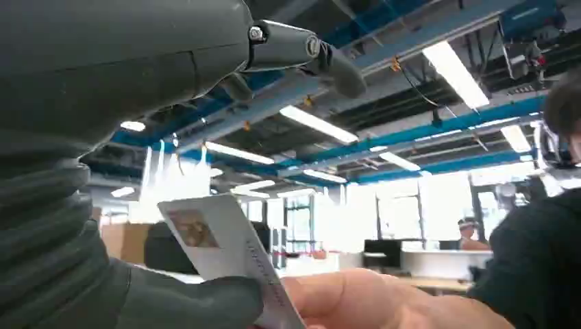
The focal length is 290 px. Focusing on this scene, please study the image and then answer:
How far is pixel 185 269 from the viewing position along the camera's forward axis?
58.0 centimetres

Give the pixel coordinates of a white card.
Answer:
(220,251)

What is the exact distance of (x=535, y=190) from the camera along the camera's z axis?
1445 mm
